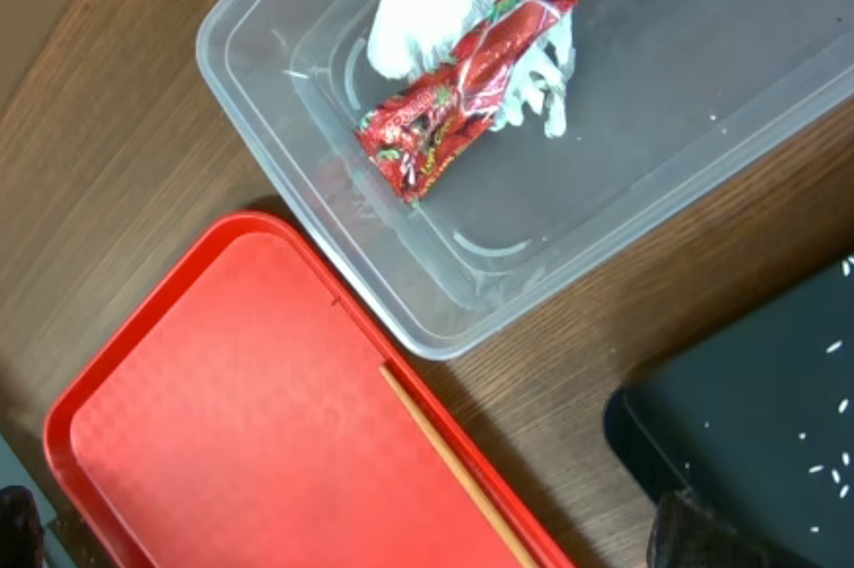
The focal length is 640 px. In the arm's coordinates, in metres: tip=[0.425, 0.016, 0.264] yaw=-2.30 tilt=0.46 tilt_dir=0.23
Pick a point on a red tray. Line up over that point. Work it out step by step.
Red tray: pixel (286, 521)
Going straight down, the gripper lands at: (513, 304)
Gap right in the picture ≈ -0.157 m
Gap up in the picture ≈ -0.183 m
Picture right, in the arm's axes = (cos(yaw), sin(yaw)) = (cos(-2.30), sin(-2.30)) = (-0.666, -0.746)
Picture up, in the arm's axes = (-sin(yaw), cos(yaw)) = (0.746, -0.666)
Move = gap right × picture right + gap up × picture up = -0.157 × (-0.666, -0.746) + (-0.183) × (0.746, -0.666) = (-0.032, 0.239) m
Target = tip + move = (0.425, 0.016) + (-0.032, 0.239) = (0.393, 0.255) m
Distance to move = √((-0.032)² + 0.239²) = 0.241 m
Already lined up (within 0.02 m)? 0.241 ≥ 0.02, so no
